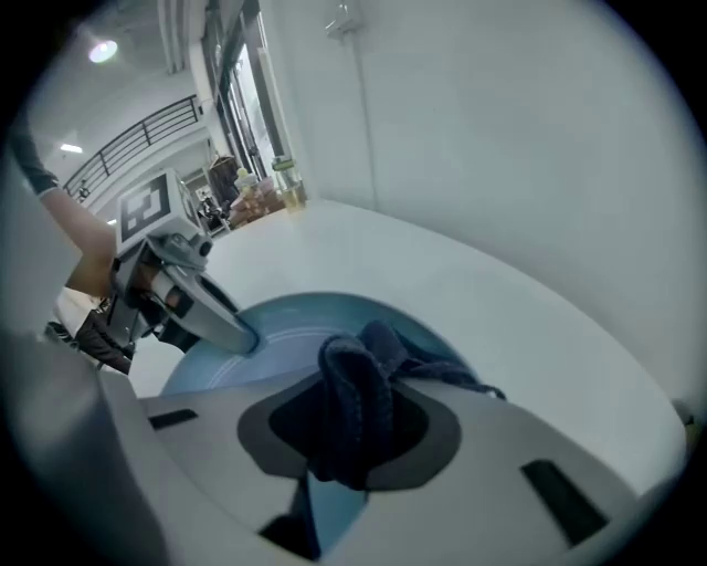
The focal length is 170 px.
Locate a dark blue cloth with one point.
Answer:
[356,390]

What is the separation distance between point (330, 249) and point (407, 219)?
0.220 m

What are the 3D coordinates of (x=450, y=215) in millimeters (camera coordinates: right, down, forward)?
(194, -142, 302)

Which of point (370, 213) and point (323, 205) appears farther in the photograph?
point (323, 205)

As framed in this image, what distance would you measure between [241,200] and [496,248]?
2.843 ft

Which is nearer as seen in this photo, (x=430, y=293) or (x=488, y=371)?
(x=488, y=371)

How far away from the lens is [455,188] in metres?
0.262

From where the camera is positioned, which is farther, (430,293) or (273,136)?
(273,136)

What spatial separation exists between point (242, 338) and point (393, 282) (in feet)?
0.607

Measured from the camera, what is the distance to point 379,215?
0.380 m

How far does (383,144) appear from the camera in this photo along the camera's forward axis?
12.26 inches

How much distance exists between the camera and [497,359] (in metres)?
0.125

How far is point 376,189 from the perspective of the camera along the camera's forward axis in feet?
1.338

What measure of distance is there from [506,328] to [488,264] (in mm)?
108

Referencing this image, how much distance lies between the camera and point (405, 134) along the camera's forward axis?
0.863 ft

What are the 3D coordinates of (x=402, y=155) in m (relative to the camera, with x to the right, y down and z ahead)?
(0.100, -0.276, 0.299)

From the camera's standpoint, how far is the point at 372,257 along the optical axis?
0.268 m

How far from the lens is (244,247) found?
0.395 metres
